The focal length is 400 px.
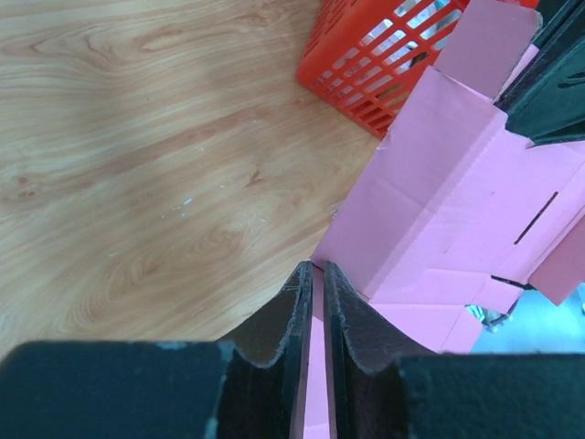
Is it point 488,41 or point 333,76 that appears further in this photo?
point 333,76

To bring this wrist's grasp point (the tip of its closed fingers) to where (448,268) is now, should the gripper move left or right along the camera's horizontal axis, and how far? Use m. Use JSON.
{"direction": "right", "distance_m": 0.064}

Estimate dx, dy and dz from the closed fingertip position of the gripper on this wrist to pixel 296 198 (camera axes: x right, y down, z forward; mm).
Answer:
(-4, -43, 289)

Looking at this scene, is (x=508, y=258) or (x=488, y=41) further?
(x=508, y=258)

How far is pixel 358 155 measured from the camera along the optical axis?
49.2 centimetres

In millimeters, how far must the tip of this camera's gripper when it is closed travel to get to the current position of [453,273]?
80

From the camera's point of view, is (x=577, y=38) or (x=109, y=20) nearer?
(x=577, y=38)

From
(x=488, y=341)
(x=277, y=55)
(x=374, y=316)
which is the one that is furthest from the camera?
(x=488, y=341)

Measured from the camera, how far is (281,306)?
0.326ft

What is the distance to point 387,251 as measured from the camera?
134 millimetres

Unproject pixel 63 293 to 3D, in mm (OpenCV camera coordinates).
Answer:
(-177, 57, 318)

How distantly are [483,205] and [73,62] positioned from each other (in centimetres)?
34.7

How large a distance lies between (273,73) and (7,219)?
287mm

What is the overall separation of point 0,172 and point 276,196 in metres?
0.233

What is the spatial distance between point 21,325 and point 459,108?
0.331 metres

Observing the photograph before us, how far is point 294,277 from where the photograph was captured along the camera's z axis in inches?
4.91

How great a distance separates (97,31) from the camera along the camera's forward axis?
35.9cm

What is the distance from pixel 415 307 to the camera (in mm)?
185

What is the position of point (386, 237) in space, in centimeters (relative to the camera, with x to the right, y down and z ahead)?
(3.2, 0.6, 13.3)

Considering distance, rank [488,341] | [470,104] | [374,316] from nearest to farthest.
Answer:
[374,316] → [470,104] → [488,341]

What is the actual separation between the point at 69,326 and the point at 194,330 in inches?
3.84

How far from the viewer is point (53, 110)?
1.095 feet

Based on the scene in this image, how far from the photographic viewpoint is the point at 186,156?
1.257 feet

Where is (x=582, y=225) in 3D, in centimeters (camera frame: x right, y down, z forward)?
(16.2, 0.3, 20.7)

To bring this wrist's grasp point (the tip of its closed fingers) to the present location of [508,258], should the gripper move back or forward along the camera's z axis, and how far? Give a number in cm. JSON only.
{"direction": "forward", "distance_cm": 5.4}

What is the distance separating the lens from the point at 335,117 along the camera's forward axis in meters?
0.482

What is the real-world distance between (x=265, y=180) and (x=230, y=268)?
9.9 centimetres
